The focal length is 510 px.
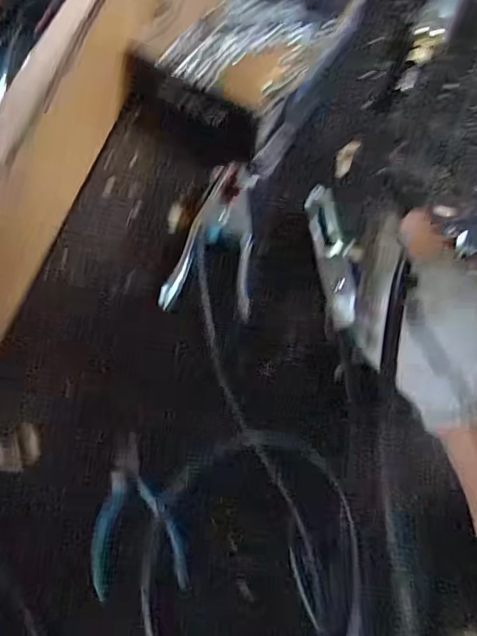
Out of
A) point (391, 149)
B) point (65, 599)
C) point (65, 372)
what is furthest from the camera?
point (391, 149)

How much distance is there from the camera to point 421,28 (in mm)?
599

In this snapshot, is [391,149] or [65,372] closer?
[65,372]

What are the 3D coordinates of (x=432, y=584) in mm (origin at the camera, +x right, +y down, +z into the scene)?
(156, 214, 406)

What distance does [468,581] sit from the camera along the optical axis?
0.41 meters

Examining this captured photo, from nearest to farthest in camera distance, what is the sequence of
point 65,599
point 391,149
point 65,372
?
point 65,599, point 65,372, point 391,149

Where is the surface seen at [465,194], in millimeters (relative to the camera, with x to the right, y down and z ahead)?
(244, -132, 543)

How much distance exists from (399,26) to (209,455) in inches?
22.50

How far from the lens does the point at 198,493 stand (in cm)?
42.7

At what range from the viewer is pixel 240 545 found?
41.6cm

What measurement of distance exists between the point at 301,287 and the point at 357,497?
0.20 meters

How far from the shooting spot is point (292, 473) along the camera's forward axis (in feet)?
1.43

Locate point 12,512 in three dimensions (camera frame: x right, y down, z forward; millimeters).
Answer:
(-186, 160, 417)

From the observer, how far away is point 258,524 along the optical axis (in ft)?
1.38

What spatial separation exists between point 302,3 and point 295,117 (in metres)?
0.17

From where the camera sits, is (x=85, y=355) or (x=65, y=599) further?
(x=85, y=355)

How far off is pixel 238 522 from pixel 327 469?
8.9 cm

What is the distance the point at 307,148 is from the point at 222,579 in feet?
1.44

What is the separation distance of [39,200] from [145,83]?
165mm

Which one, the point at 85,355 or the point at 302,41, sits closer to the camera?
the point at 85,355

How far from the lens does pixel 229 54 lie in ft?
1.95

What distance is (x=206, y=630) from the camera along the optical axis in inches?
15.22

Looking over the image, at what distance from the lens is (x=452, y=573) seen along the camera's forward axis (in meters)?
0.41
